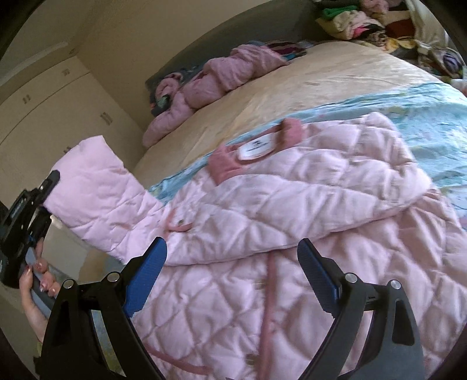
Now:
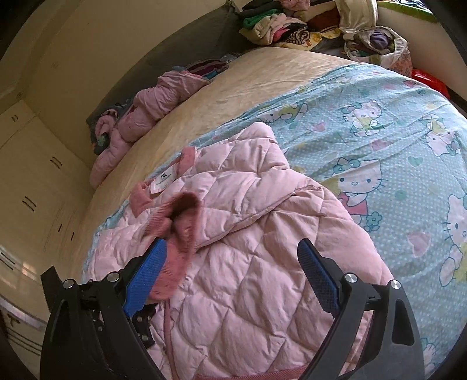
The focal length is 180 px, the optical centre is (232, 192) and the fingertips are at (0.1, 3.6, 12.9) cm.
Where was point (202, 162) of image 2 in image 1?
[328, 137]
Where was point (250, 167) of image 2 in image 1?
[385, 158]
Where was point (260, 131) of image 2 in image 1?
[386, 122]
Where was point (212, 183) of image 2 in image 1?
[345, 164]
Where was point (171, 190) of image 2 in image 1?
[285, 157]
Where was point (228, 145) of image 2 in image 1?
[355, 128]
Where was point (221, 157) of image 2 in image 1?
[352, 138]
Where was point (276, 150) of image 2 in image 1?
[405, 146]
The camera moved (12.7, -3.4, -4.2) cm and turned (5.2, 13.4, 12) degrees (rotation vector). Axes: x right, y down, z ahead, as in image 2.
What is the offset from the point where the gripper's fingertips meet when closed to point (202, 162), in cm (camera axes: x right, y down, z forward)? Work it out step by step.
In image 1: (328, 137)
Lens distortion: too large to triangulate
Depth by eye ≈ 32.9 cm
Right of the camera ≈ -5.6 cm
Down from the camera ≈ -5.6 cm
From the fingertips = (right, down, depth) - fingertips = (-5.6, -5.6, 32.9) - (0.1, 3.6, 12.9) = (-5.7, -9.2, 20.0) cm
Would closing now pinch that exact spot? no
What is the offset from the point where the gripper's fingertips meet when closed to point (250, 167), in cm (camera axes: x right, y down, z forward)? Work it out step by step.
In image 1: (385, 158)
Lens distortion: too large to triangulate
Depth by eye ≈ 26.9 cm
Right of the camera ≈ 2.8 cm
Down from the camera ≈ -3.6 cm
From the fingertips = (right, down, depth) - fingertips = (2.8, -3.6, 26.9) - (0.1, 3.6, 12.9) = (2.7, -7.2, 14.0) cm
Would closing now pinch that exact spot? no
